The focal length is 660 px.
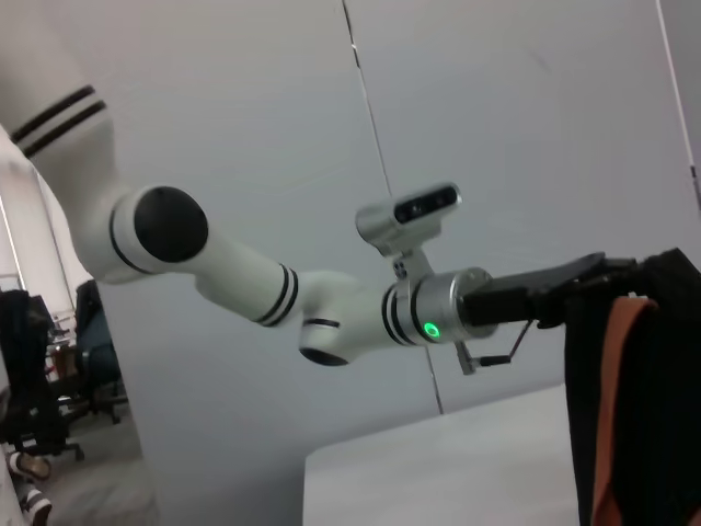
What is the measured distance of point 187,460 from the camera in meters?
0.855

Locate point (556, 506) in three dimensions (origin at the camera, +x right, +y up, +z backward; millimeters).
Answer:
(165, -201, -557)

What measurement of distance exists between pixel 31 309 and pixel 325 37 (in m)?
3.991

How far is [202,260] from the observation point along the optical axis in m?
0.505

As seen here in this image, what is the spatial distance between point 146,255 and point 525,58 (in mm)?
581

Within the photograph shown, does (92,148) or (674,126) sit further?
(674,126)

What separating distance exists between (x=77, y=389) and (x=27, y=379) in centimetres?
39.2

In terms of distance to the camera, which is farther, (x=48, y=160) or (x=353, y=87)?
(x=353, y=87)

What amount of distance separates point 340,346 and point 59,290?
4.757m

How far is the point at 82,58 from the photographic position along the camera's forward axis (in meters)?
0.807

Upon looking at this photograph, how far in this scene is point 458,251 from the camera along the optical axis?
0.858m

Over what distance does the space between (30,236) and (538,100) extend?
470.5 centimetres

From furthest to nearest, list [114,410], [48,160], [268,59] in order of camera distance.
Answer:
[114,410] → [268,59] → [48,160]

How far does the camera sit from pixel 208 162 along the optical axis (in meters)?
0.825

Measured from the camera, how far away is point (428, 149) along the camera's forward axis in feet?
2.772

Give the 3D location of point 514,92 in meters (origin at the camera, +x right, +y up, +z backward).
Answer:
(0.199, 0.220, -0.851)

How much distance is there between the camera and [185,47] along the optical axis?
81.5 centimetres

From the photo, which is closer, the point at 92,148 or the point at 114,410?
the point at 92,148

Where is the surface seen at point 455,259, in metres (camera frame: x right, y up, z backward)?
(0.126, 0.007, -0.858)

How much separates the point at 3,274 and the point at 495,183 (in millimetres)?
4571

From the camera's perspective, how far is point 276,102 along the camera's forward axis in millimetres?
826

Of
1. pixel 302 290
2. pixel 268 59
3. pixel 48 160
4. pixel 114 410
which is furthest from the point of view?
pixel 114 410

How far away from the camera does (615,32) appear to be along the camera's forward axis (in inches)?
33.77
